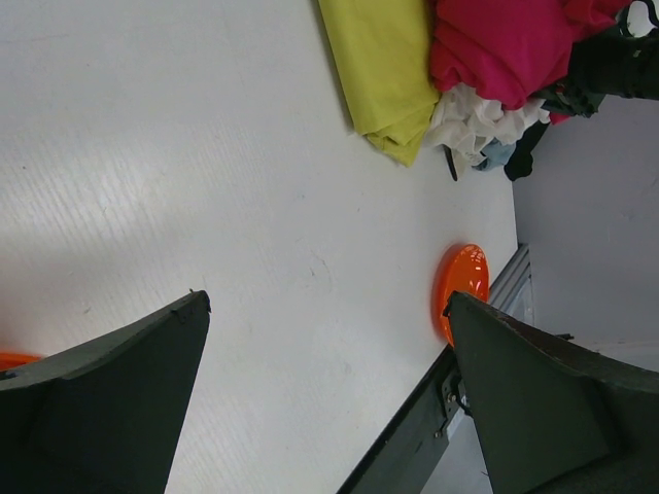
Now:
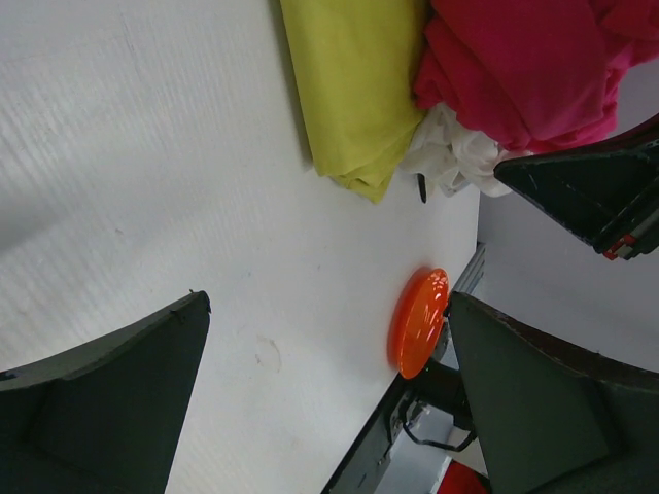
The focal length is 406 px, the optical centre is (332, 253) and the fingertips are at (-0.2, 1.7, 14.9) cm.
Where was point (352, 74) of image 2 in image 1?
[375, 58]
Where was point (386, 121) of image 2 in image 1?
[407, 96]
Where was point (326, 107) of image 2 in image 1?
[358, 79]
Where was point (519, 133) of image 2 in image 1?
[519, 93]
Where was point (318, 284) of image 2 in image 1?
[360, 225]
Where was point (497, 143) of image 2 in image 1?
[503, 107]
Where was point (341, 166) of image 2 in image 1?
[373, 124]
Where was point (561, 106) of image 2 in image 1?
[545, 64]
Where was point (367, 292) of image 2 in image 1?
[405, 249]
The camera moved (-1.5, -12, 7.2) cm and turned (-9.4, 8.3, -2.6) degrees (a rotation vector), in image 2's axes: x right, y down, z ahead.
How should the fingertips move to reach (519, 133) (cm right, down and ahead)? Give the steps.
Match in image 1: (519, 93)
Lens distortion: small
With the camera's turn undone = (519, 93) rotated by (9.4, -8.3, 2.6) degrees = (472, 30)
Disparity in y = 30 - 133 = -103 px
Pixels from centre = 30 - 253 = -223 px
Depth = (focal length * move down - pixels from centre * move ahead) / disparity = (406 * (-12) - (-223) * 7.2) / (-103) = (-4872 - (-1605.6)) / (-103) = -3266.4 / (-103) = 31.7 cm
Right of the camera ~ 14.8 cm
Down from the camera ~ -9.5 cm
Offset = (right, down, depth) - fingertips = (14.8, -9.5, 31.7) - (-0.2, 1.7, 14.9) = (15.0, -11.2, 16.8) cm
Would the fingertips close on that exact spot? no
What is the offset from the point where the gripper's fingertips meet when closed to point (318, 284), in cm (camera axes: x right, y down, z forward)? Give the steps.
Match in image 1: (360, 225)
Lens distortion: small
With the camera's turn undone = (360, 225) rotated by (9.4, -8.3, 2.6) degrees = (304, 157)
Disparity in y = 157 - 284 = -127 px
Pixels from centre = 157 - 253 = -96 px
Depth = (focal length * move down - pixels from centre * move ahead) / disparity = (406 * (-12) - (-96) * 7.2) / (-127) = (-4872 - (-691.2)) / (-127) = -4180.8 / (-127) = 32.9 cm
Right of the camera = (x - centre x) * depth / focal length = (318 - 332) * 32.9 / 406 = -1.1 cm
Down from the camera = (y - centre y) * depth / focal length = (284 - 253) * 32.9 / 406 = 2.5 cm
Offset = (right, down, depth) - fingertips = (-1.1, 2.5, 32.9) - (-0.2, 1.7, 14.9) = (-0.9, 0.8, 18.0) cm
Would the fingertips close on that exact spot? no
